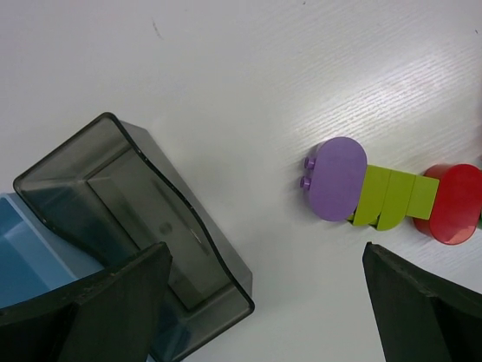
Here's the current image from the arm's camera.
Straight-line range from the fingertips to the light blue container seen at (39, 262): 24 cm.
